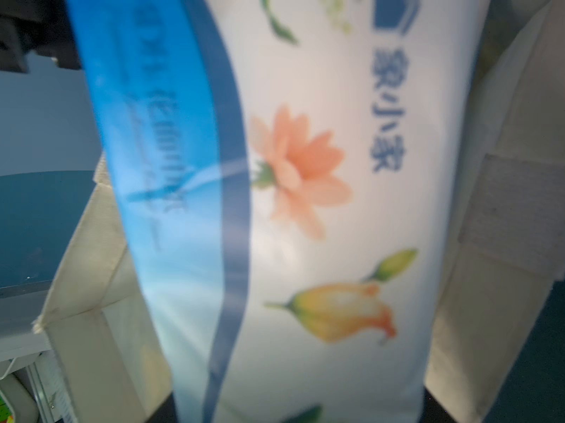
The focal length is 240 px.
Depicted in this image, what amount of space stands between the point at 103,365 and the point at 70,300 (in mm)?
51

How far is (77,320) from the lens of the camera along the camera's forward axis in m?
0.179

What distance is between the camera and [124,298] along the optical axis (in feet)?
0.671

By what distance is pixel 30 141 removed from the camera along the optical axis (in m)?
0.458

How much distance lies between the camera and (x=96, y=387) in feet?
0.556

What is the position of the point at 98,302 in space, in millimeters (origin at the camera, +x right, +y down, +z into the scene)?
(-142, 66, 190)

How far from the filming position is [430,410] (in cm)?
7.6

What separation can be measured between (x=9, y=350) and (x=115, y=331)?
20.9 cm

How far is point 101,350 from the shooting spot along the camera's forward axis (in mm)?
183

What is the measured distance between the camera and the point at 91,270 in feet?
0.573

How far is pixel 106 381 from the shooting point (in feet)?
0.578

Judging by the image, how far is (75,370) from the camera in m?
0.164

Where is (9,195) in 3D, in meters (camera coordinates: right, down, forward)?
(-0.541, -0.030, 0.487)

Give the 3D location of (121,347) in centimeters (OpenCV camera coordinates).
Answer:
(-12.7, 10.0, 19.4)
